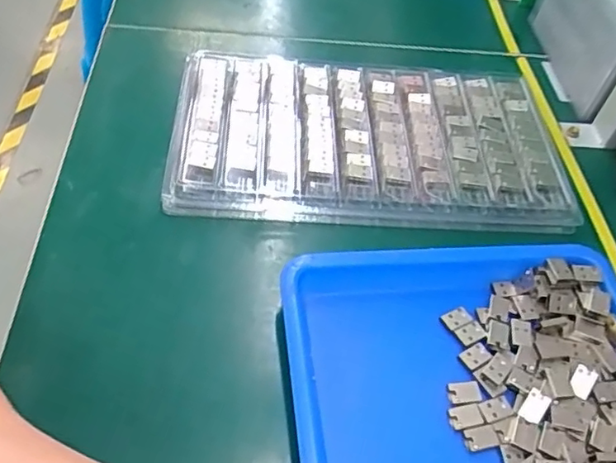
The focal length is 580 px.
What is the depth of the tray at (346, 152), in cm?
44.1
